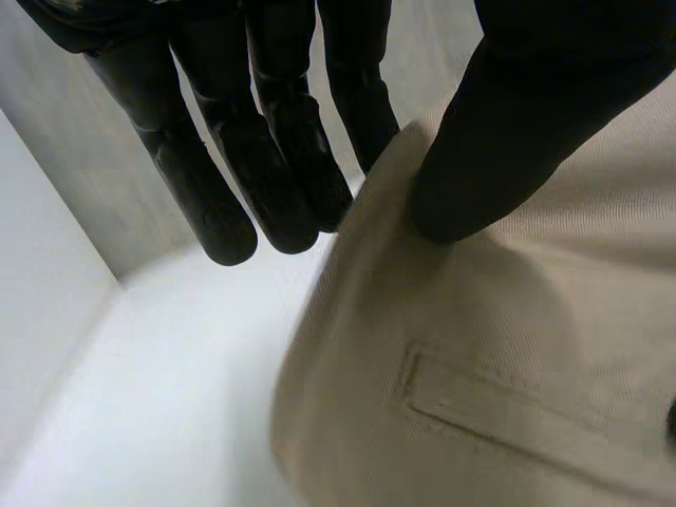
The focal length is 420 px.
**Question:** What's the depth of the spot at [445, 27] in this frame?
A) 590 mm
B) 307 mm
**Answer:** A) 590 mm

**Question:** How far off is the spot at [172, 322] from the spot at [98, 138]?
A) 189 mm
B) 298 mm
**Answer:** B) 298 mm

**Question:** Please report the distance between the lens and the spot at [98, 138].
A) 253 mm
B) 550 mm
**Answer:** B) 550 mm

**Question:** Distance between the spot at [445, 27] and the spot at [387, 64] please
A) 27 mm
B) 64 mm
C) 42 mm
D) 98 mm
**Answer:** D) 98 mm

**Question:** Camera-wise, the spot at [172, 322] or the spot at [387, 64], which is closer?
A) the spot at [387, 64]
B) the spot at [172, 322]
**Answer:** B) the spot at [172, 322]

**Question:** The spot at [262, 285] or the spot at [195, 356]: which one is farther away from the camera?
A) the spot at [262, 285]
B) the spot at [195, 356]
**Answer:** A) the spot at [262, 285]

**Question:** The spot at [184, 372] closer than 800 mm to the lens?
A) No
B) Yes
**Answer:** B) Yes

